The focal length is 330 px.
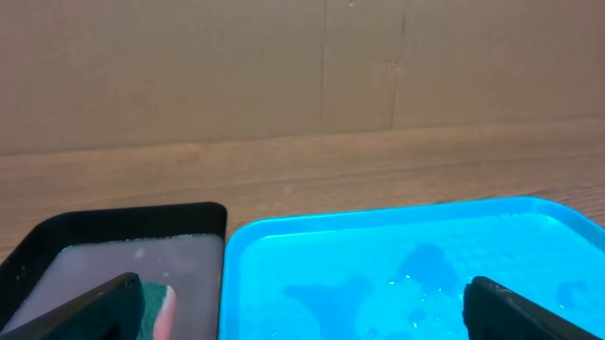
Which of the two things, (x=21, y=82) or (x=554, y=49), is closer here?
(x=21, y=82)

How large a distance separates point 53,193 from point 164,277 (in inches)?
10.12

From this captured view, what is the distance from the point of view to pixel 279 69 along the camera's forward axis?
574 mm

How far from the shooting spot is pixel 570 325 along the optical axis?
6.5cm

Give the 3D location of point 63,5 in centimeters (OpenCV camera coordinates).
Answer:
(-34.5, -23.8, 47.9)

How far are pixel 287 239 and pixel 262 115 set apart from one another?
0.995 ft

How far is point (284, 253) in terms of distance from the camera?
1.132 feet

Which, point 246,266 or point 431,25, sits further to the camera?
point 431,25

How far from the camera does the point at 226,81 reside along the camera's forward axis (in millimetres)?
567

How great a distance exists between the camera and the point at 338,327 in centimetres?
27.1

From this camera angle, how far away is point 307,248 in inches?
13.89

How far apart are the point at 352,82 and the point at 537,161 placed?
337 millimetres

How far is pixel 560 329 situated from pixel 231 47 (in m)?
0.559

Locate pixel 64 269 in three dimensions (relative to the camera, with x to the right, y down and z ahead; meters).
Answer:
(-0.234, 0.098, 0.323)

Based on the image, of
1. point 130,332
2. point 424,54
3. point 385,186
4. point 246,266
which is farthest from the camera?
point 424,54

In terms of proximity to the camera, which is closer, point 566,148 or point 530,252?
point 530,252

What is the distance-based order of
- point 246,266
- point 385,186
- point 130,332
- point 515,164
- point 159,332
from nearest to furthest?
1. point 130,332
2. point 159,332
3. point 246,266
4. point 385,186
5. point 515,164

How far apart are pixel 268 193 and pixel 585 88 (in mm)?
724

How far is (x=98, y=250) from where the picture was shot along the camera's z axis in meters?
0.346

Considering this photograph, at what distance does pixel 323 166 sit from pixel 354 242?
0.183 metres

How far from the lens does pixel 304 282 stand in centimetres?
31.2

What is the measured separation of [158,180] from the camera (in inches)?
18.93

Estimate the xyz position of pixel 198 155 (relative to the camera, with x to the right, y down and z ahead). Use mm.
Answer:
(-175, -25, 556)
